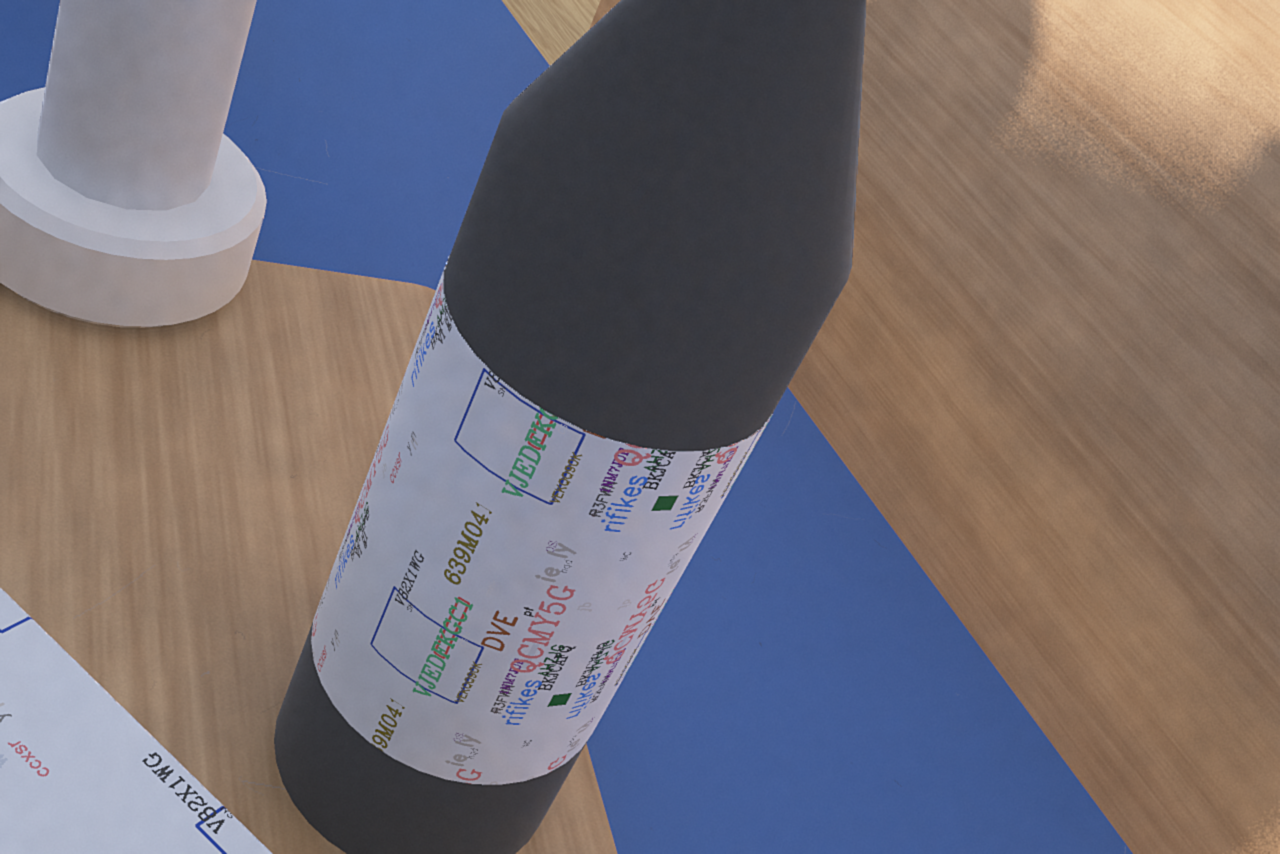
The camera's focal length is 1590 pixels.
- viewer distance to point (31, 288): 493 millimetres.
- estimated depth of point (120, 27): 458 millimetres.
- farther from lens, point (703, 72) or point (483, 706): Point (483, 706).
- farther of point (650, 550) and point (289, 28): Point (289, 28).
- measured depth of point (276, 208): 593 millimetres.
